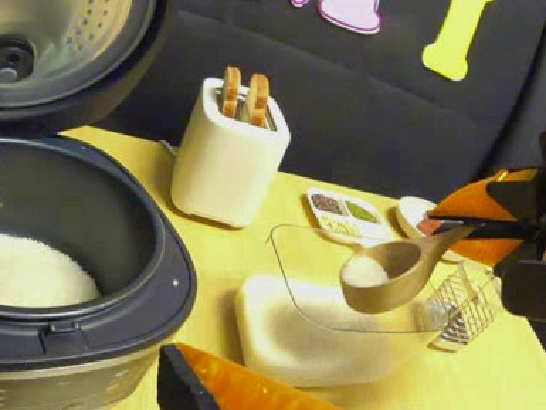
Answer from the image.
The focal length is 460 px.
Q1. depth of the spot at [263, 183]
A1. ~24.7 inches.

Q2. Is distance camera to the spot at [36, 143] smaller than 6 inches? (Y/N)
A2. N.

Q3. Say how far the spot at [352, 363] is from the spot at [437, 168].
A3. ~31.6 inches.

Q4. How far into the scene is the spot at [193, 61], counting from the camera?
A4. ~31.8 inches.

Q5. What's nearer the camera in this picture, the spot at [105, 396] or the spot at [437, 168]?
A5. The spot at [105, 396].

Q6. Range to the spot at [352, 363]?
A6. ~17.5 inches.

Q7. Is the camera more than 28 inches away from the spot at [117, 284]? (Y/N)
A7. N.

Q8. dist the spot at [193, 61] to the spot at [117, 284]?
A8. ~23.5 inches.

